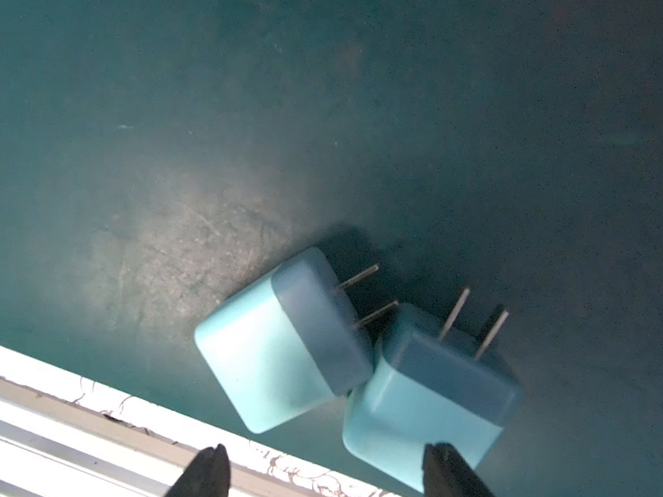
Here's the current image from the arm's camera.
How far away from the viewer does point column 453, row 382 sit? (in centimetres) Round it.
It's 12 cm away.

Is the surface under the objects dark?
Yes, the surface is a dark teal colour.

please estimate depth for the point @ column 68, row 114
(in centimetres) Round it.
It's about 14 cm away.

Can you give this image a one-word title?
Plugs

Say the depth of the blue plug @ column 426, row 407. (in centimetres) Round it.
Maybe 12 cm.

What's the distance to point column 183, row 316 from the camera position? (in centimetres) Round it.
15 cm, roughly.

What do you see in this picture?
Two light blue plug adapters with metal prongs lie side by side on a dark teal surface, with dark gripper fingertips at the bottom edge.

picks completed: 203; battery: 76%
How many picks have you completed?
I have completed 203 picks.

